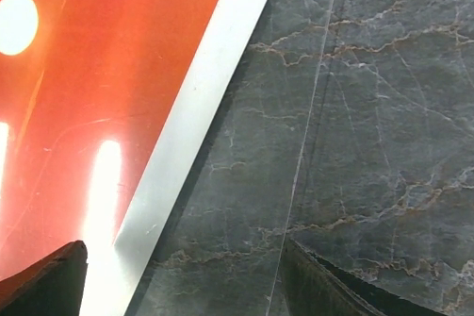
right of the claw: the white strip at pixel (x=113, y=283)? nope
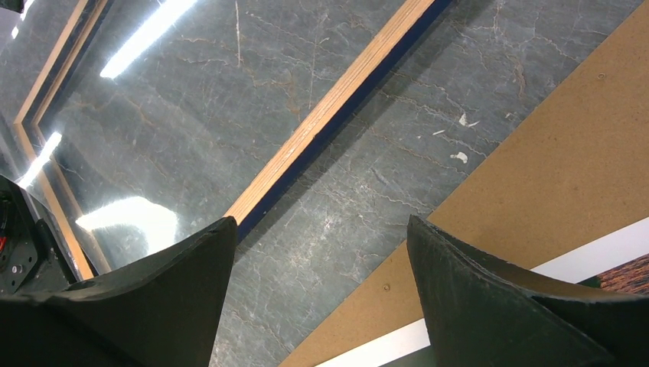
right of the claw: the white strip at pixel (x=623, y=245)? yep
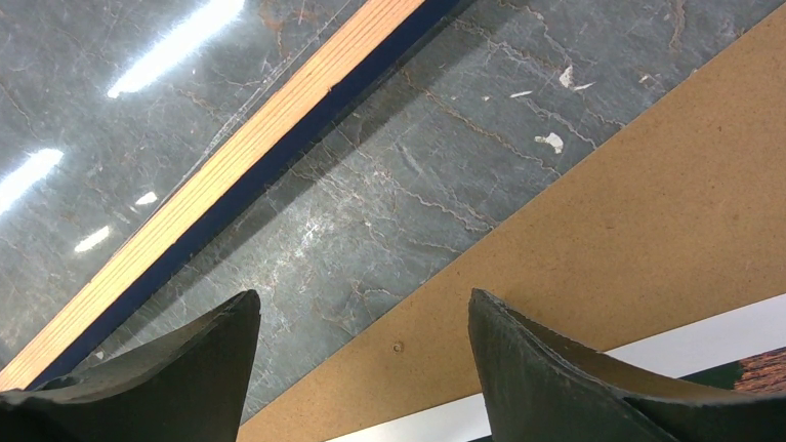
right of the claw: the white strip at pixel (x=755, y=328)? yep
